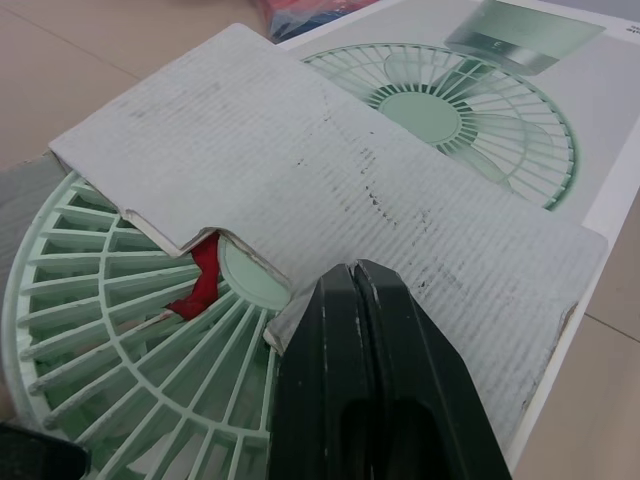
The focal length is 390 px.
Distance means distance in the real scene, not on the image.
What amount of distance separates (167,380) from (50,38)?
36.4 cm

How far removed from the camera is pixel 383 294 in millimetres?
78

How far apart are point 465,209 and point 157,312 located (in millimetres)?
91

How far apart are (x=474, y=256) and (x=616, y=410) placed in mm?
127

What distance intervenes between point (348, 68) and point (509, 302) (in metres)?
0.11

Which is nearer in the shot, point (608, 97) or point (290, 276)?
point (290, 276)

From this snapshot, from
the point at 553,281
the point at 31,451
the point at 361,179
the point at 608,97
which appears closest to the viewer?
the point at 31,451

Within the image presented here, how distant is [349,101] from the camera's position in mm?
141

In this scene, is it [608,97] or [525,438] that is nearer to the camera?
[525,438]

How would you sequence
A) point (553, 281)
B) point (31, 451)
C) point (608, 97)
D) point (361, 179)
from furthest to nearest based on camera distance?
point (608, 97)
point (361, 179)
point (553, 281)
point (31, 451)

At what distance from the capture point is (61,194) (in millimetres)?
121

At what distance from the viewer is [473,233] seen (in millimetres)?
110

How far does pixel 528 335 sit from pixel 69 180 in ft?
0.45

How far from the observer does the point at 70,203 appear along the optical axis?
0.12 metres

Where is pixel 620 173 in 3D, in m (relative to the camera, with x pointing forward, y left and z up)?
(0.132, -0.101, 0.023)

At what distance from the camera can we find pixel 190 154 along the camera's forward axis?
12.2 centimetres

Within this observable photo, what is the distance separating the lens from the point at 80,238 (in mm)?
114

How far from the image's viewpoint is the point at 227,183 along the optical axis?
118 mm

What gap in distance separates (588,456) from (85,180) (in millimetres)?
210

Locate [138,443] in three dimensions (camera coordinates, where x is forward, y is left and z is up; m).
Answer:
(0.085, 0.040, -0.044)

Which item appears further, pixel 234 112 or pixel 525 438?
pixel 234 112

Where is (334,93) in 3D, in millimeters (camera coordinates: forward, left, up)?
(143, -5, 54)

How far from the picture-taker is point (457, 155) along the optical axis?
132 millimetres
